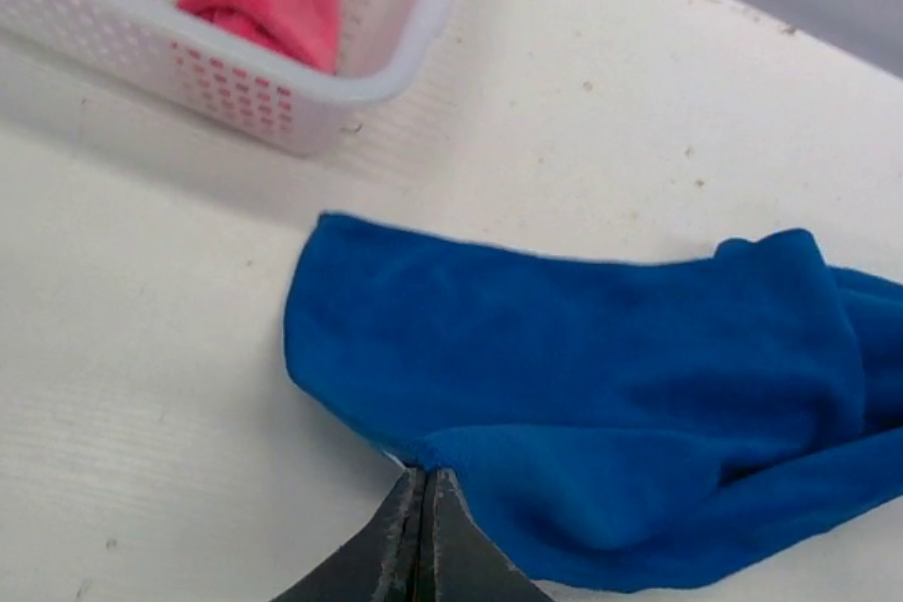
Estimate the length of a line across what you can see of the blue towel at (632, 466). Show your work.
Physical span ~ 19.5 cm
Edges: (628, 590), (639, 266)
Span in pixels = sqrt((639 - 628)**2 + (590 - 266)**2) = 324 px
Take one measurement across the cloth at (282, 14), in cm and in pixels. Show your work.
Physical span ~ 8.3 cm
Edges: (177, 0), (340, 22)
Span in pixels = sqrt((340 - 177)**2 + (22 - 0)**2) = 164 px
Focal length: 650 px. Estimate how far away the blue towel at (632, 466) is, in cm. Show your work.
Depth = focal length * physical span / span in pixels = 650 * 19.5 / 324 = 39.1 cm
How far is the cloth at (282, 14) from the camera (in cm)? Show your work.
Depth = focal length * physical span / span in pixels = 650 * 8.3 / 164 = 32.9 cm
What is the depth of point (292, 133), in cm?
34.3
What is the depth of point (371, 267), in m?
0.357
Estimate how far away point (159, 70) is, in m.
0.321
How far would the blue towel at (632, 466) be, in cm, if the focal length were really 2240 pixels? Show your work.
Depth = focal length * physical span / span in pixels = 2240 * 19.5 / 324 = 134.8 cm
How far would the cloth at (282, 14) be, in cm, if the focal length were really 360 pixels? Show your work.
Depth = focal length * physical span / span in pixels = 360 * 8.3 / 164 = 18.2 cm
